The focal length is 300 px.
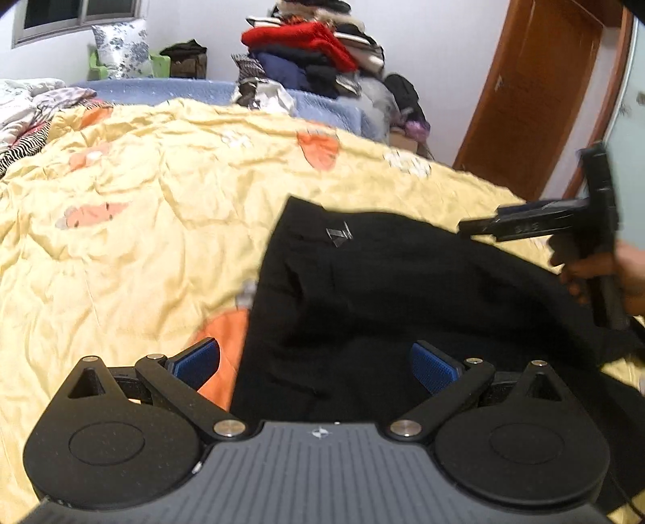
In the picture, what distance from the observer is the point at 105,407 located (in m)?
0.056

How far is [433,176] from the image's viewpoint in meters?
0.539

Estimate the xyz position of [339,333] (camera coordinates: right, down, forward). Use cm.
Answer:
(1.5, 4.5, 22.0)

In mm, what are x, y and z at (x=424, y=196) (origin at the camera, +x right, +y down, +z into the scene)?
(169, -121, 453)

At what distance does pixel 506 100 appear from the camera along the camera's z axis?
1.699m

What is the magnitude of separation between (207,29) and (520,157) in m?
2.800

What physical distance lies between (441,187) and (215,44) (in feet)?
8.090

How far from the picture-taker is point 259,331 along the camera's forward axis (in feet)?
0.695

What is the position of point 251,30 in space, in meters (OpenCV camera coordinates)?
(-0.409, -1.473, 1.360)

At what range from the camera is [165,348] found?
18.7cm

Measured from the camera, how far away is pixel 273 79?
1331mm

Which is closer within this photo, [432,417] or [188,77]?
[432,417]

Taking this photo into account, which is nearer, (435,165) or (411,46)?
(435,165)

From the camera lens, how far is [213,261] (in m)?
0.255

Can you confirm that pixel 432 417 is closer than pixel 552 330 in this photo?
Yes

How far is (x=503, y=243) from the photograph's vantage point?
401mm

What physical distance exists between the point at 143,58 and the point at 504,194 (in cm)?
213.6

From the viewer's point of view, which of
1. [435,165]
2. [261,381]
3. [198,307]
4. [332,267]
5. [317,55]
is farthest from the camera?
[317,55]

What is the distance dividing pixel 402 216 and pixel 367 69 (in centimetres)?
174.5

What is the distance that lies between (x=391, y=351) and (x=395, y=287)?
0.063 meters

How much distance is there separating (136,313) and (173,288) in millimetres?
38

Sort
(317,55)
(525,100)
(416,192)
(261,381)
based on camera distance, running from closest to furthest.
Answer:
(261,381) < (416,192) < (317,55) < (525,100)

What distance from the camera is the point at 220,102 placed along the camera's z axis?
0.691 meters
